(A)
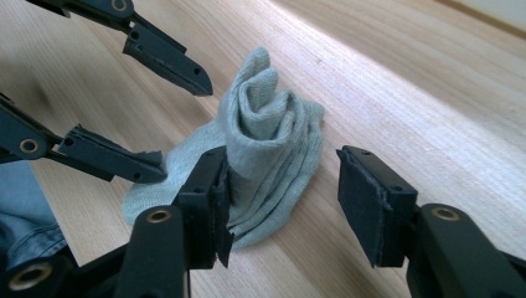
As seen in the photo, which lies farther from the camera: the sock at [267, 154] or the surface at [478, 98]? The surface at [478, 98]
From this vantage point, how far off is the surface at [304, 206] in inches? 4.6 inches
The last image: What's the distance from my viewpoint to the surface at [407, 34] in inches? 5.1 inches
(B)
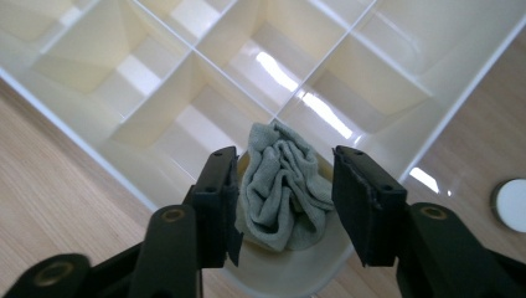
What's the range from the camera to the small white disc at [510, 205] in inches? 7.0 inches
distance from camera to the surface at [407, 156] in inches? 4.5 inches
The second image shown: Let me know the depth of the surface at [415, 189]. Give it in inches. 7.2 inches
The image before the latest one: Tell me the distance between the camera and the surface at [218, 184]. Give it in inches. 2.9 inches
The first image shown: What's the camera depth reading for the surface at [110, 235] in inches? 5.4 inches
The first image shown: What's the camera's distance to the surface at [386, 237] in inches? 2.7 inches
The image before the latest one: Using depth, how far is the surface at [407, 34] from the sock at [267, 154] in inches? 4.0 inches
